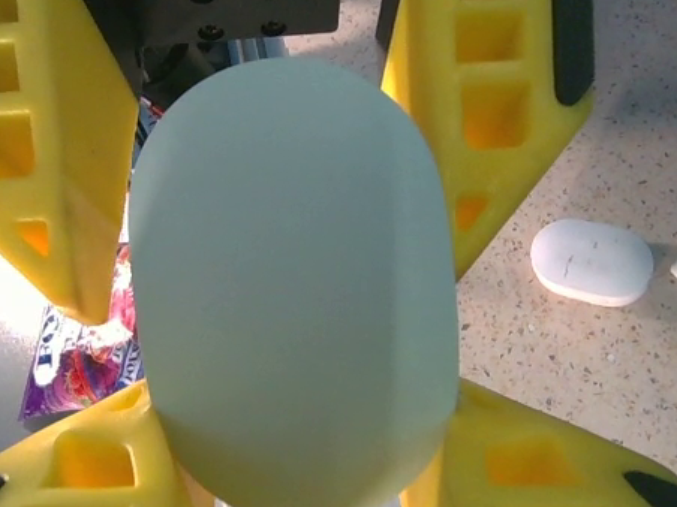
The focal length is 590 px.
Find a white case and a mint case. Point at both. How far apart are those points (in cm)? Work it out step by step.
White case: at (592, 260), depth ~ 30.2 cm
Mint case: at (292, 277), depth ~ 7.0 cm
Offset across the image ~ 15.4 cm
Depth offset = 30.2 - 7.0 = 23.2 cm
Distance = sqrt(offset across the image**2 + depth offset**2) = sqrt(15.4**2 + 23.2**2) = 27.8 cm
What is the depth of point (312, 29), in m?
0.147
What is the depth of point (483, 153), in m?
0.089
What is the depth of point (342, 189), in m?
0.070
